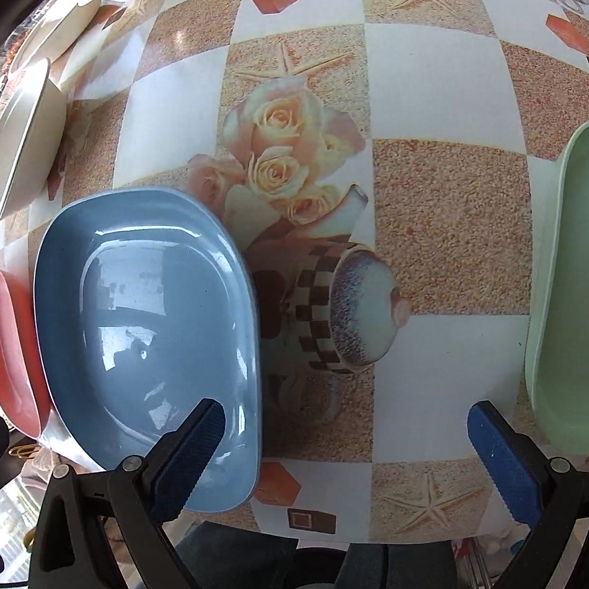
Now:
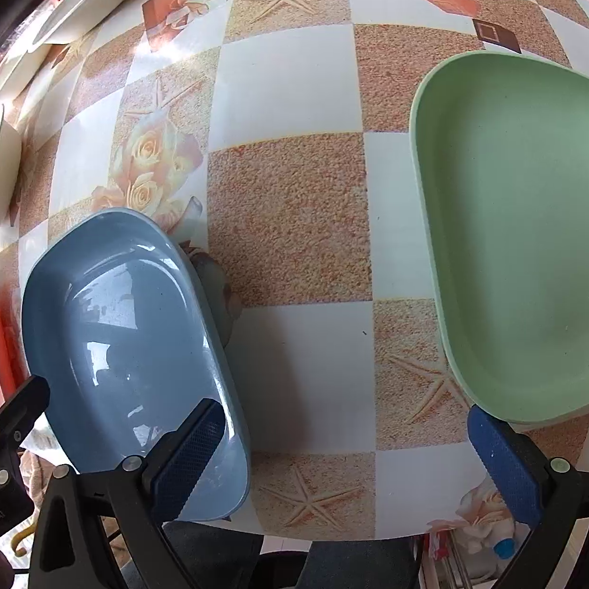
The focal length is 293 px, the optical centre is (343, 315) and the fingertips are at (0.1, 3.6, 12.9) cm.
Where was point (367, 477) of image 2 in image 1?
[485, 473]
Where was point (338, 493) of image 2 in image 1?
[460, 495]
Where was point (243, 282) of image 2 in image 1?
[415, 288]
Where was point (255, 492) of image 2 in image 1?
[376, 503]
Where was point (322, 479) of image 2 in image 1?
[451, 483]
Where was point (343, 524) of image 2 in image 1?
[454, 524]
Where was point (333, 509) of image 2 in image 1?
[451, 510]
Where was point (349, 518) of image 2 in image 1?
[461, 518]
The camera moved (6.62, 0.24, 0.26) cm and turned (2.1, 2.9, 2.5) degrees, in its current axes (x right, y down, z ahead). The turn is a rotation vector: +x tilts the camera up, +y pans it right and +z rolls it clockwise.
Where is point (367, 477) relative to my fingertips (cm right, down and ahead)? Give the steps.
In image 1: (485, 473)
Lens distortion: too large to triangulate
Estimated depth: about 13.5 cm
Right of the camera: about 1.2 cm
Down from the camera: about 8.4 cm
Offset = (right, down, depth) - fingertips = (1.2, 8.4, 13.5) - (0.1, 3.6, 12.9) = (1.1, 4.8, 0.6) cm
Between the fingers? no
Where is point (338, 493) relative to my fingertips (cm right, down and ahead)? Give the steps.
In image 1: (460, 495)
Lens distortion: too large to triangulate
Estimated depth: about 13.9 cm
Right of the camera: about -0.3 cm
Down from the camera: about 9.8 cm
Offset = (right, down, depth) - fingertips = (-0.3, 9.8, 13.9) - (0.1, 3.6, 12.9) = (-0.4, 6.2, 1.0) cm
Between the fingers? no
